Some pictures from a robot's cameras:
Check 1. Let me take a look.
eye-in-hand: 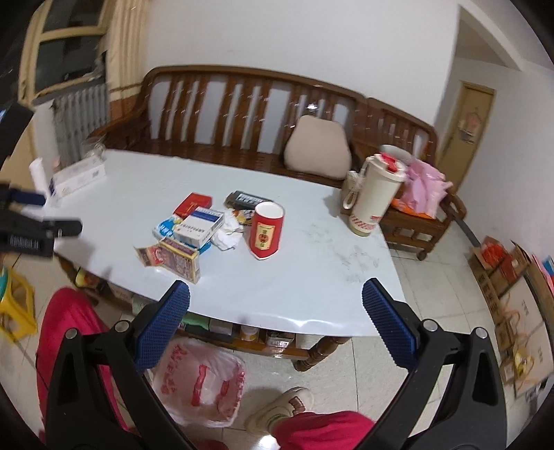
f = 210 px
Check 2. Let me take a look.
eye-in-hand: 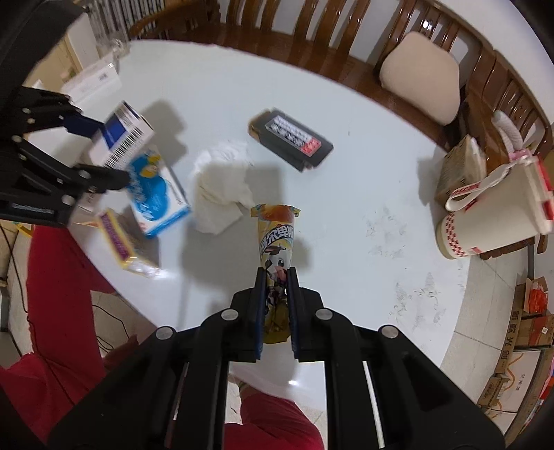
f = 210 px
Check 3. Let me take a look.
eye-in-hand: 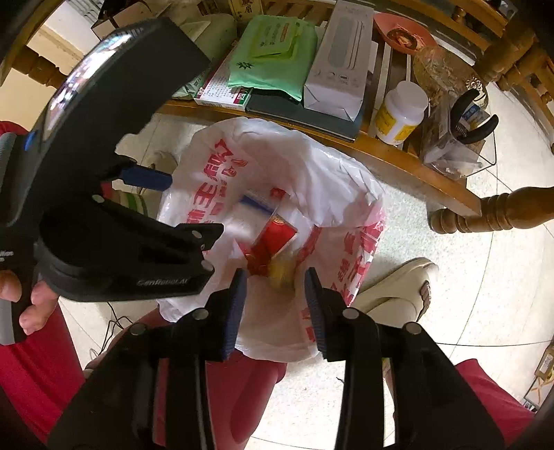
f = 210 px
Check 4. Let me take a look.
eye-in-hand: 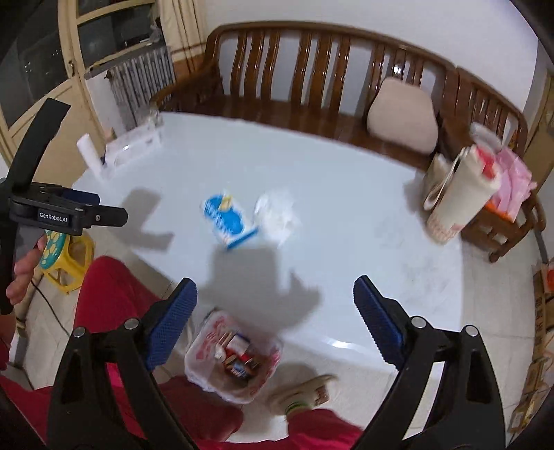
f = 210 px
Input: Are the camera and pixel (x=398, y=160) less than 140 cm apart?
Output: yes
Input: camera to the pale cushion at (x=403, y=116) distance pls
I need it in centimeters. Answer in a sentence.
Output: It's 86.3 cm away.
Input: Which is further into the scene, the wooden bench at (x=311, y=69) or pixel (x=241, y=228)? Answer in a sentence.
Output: The wooden bench at (x=311, y=69) sits farther back.
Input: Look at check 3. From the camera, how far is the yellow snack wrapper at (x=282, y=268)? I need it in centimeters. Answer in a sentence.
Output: That's 37.6 cm.
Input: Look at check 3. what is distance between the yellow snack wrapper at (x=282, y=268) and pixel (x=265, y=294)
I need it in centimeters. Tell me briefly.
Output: Somewhere around 7.2 cm.
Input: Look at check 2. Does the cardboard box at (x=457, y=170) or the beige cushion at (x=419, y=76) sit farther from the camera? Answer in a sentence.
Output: That's the beige cushion.
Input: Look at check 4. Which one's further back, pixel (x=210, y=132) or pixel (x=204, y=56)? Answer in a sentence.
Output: It's pixel (x=204, y=56).
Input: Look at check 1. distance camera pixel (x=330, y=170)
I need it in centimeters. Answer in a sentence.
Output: Its depth is about 123.3 cm.
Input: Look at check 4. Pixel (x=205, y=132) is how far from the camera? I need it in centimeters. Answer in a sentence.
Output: Pixel (x=205, y=132) sits about 57.1 cm away.
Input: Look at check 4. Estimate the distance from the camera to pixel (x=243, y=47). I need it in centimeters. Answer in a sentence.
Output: It's roughly 110.2 cm from the lens.
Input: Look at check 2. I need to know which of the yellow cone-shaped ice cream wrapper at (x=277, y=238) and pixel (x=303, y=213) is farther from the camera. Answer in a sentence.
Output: Pixel (x=303, y=213) is the more distant one.
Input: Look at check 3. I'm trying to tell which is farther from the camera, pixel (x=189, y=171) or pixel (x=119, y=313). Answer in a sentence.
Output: It would be pixel (x=119, y=313).
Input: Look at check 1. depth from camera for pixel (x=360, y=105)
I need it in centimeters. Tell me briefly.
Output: About 120.0 cm.
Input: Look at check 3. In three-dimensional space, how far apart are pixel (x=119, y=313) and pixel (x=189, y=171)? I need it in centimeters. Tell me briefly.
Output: Straight line: 58.8 cm.
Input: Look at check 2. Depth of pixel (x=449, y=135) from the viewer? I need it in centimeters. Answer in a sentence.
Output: I'd estimate 68.2 cm.
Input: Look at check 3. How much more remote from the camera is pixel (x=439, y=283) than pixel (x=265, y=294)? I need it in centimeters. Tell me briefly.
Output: by 5.8 cm
